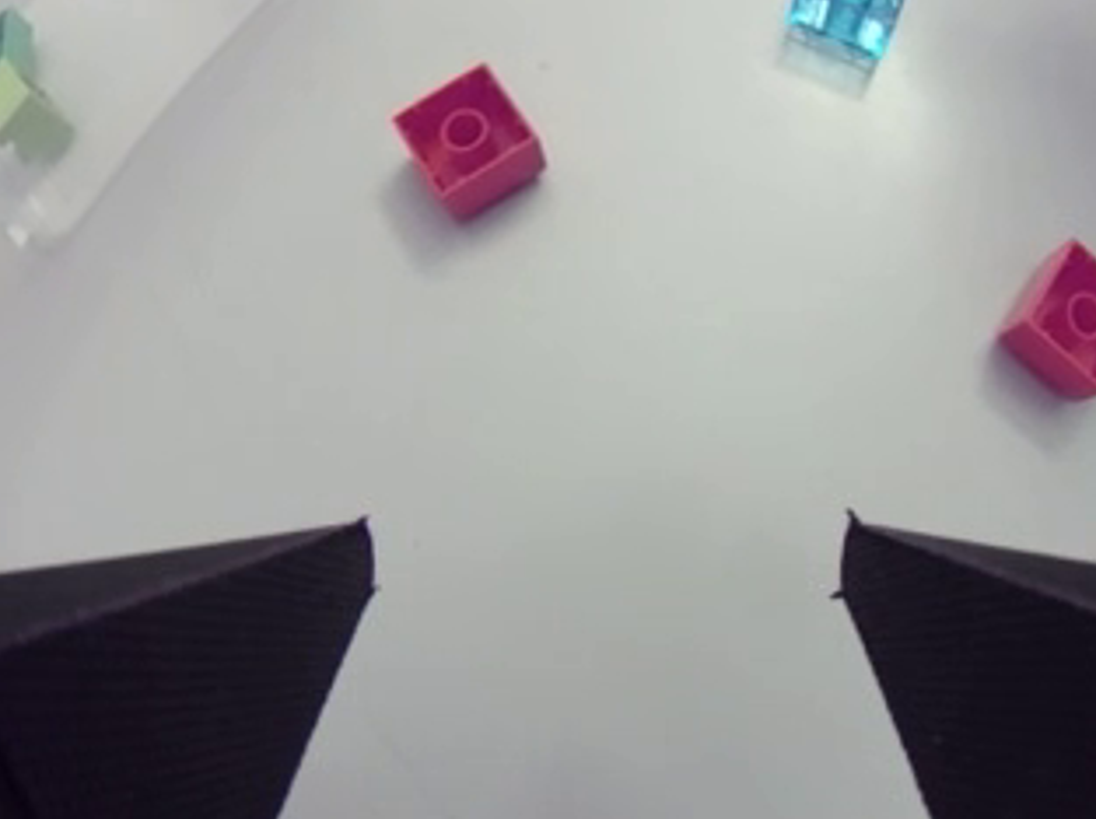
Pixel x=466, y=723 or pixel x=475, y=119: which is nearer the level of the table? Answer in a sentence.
It's pixel x=466, y=723.
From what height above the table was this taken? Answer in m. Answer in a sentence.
It's 0.213 meters up.
